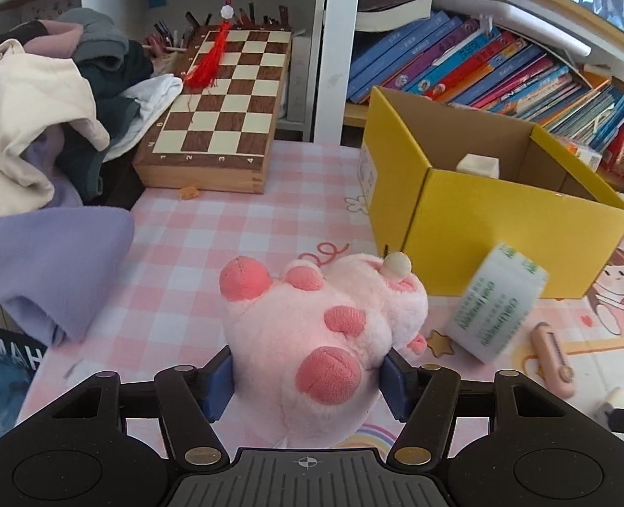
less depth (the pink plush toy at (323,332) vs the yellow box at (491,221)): The pink plush toy.
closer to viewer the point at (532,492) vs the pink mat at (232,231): The point at (532,492).
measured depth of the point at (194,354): 23.2 centimetres.
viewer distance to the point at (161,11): 60.1 centimetres.
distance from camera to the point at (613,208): 23.1 centimetres.
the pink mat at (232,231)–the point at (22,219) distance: 19.8 centimetres.
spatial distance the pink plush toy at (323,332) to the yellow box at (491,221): 18.4 centimetres.
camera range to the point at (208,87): 39.6 centimetres.
